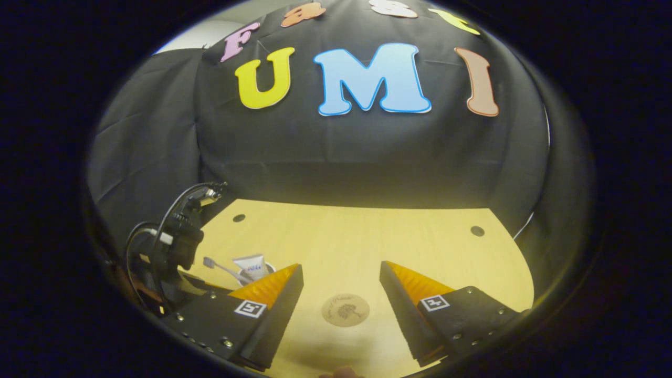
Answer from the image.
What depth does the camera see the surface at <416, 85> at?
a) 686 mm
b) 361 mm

b)

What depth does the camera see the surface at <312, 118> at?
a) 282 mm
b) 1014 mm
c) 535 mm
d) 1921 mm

c)

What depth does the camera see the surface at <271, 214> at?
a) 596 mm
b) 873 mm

a)

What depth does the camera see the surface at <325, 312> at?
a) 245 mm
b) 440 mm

a)

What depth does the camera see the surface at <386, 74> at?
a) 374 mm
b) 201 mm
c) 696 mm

a)

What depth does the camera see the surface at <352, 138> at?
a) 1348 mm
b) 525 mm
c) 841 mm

b)

